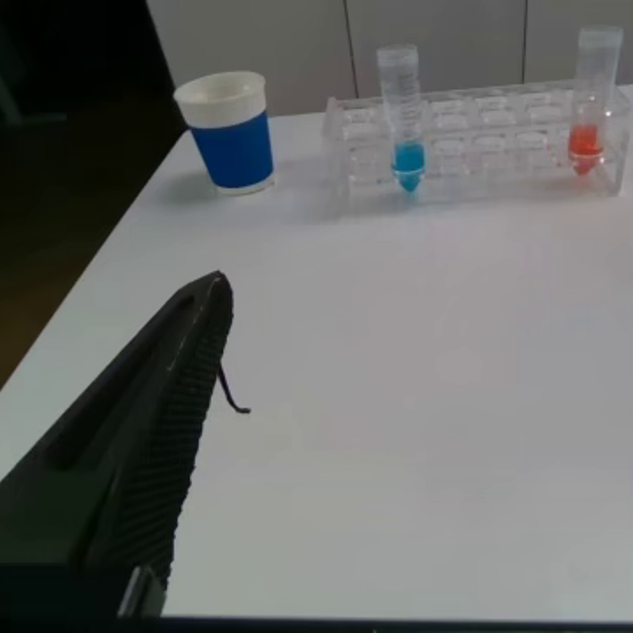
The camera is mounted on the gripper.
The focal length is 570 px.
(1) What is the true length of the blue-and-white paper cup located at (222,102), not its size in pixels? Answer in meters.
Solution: approximately 0.106 m
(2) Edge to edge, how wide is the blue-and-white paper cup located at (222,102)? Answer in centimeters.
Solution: approximately 6.3 cm
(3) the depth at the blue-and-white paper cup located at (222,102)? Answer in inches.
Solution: approximately 18.3 in
